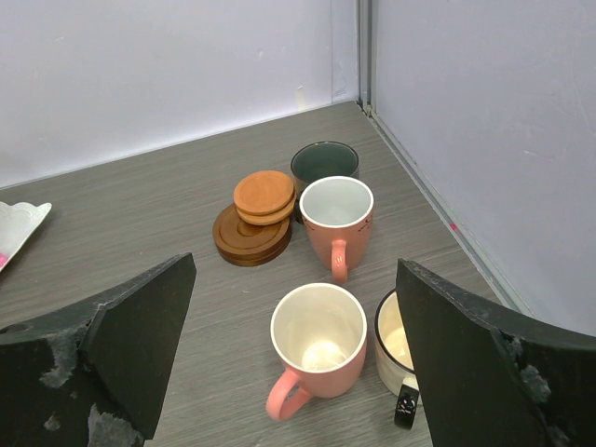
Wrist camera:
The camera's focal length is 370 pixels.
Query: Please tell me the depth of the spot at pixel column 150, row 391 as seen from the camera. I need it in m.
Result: Roughly 0.11 m from the viewpoint.
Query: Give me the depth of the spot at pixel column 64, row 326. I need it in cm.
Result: Its depth is about 8 cm.
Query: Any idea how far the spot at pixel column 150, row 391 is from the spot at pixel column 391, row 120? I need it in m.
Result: 0.66 m
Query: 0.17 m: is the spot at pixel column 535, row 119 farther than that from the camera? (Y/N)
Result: Y
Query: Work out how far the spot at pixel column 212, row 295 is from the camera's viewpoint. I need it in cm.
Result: Depth: 46 cm.
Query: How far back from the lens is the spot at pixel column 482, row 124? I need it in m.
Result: It's 0.43 m away.
